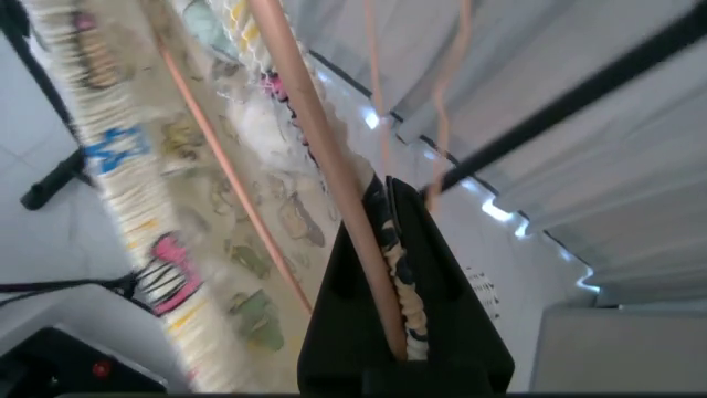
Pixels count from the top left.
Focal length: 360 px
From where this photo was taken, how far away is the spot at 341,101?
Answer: Its depth is about 139.1 centimetres.
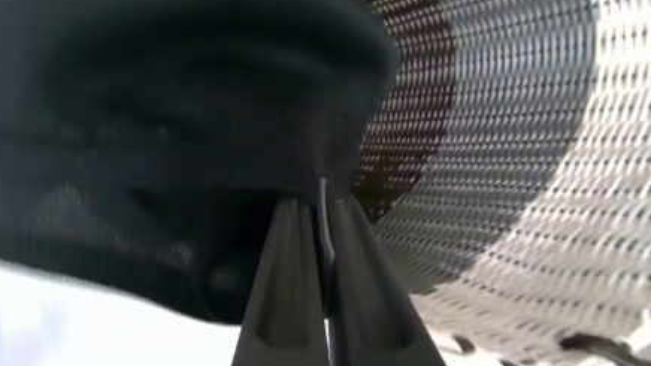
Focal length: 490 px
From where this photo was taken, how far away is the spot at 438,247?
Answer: Its depth is about 45.6 centimetres.
